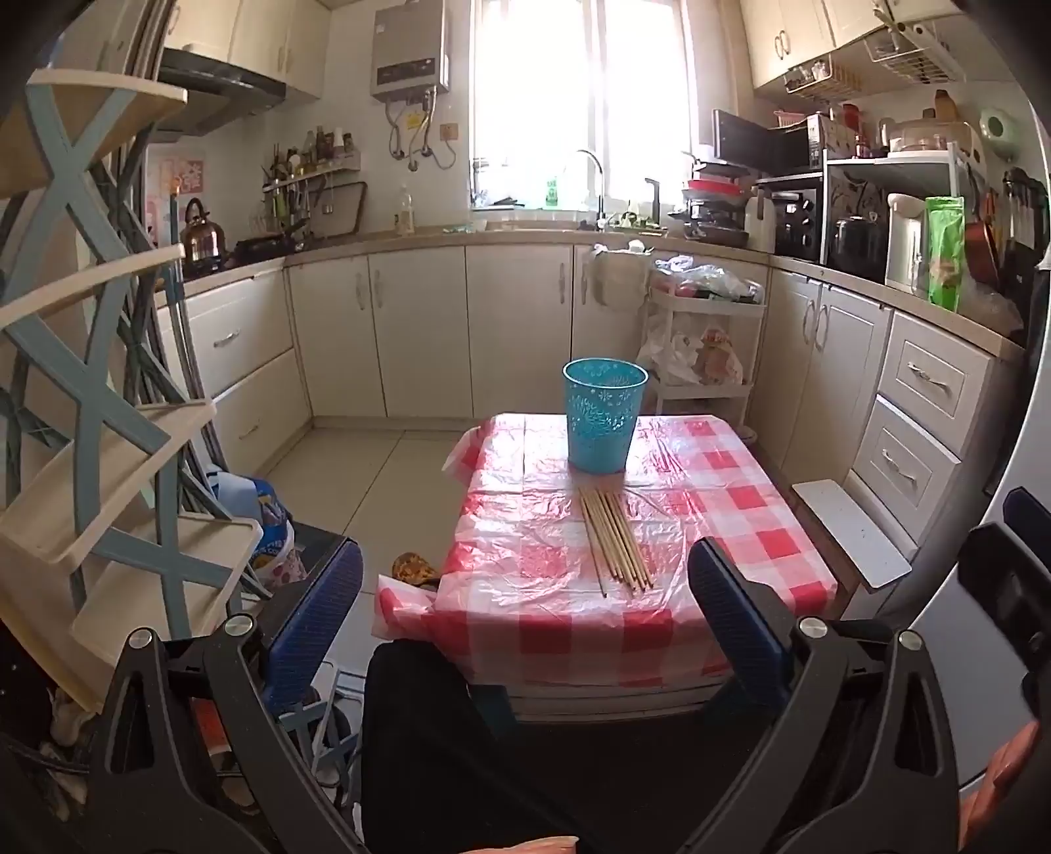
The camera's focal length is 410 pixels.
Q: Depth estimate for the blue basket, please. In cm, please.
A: 56.9
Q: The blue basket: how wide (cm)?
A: 10.9
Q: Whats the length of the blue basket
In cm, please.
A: 19.6
